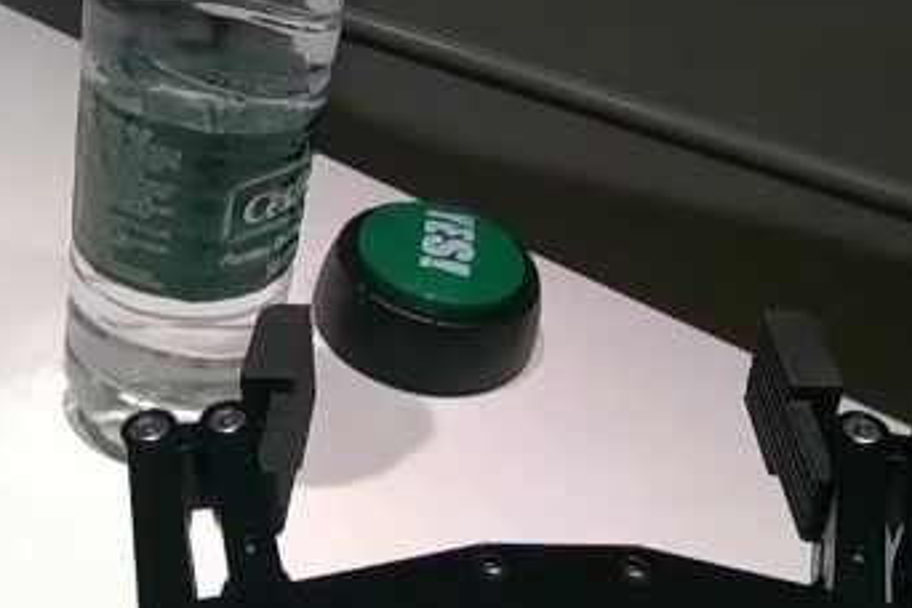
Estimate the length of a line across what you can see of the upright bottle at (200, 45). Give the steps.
True size ≈ 6.2 cm
Endpoints: (80, 32), (335, 60)
Apparent size = √((335 − 80)² + (60 − 32)²) = 257 px
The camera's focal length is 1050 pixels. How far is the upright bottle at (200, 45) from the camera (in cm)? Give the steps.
Depth = focal length × true size / apparent size = 1050 × 6.2 / 257 = 25.3 cm
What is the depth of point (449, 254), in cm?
38.4
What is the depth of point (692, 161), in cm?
89.0
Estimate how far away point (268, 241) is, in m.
0.286
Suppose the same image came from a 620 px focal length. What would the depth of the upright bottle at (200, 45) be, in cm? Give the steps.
Depth = focal length × true size / apparent size = 620 × 6.2 / 257 = 15.0 cm
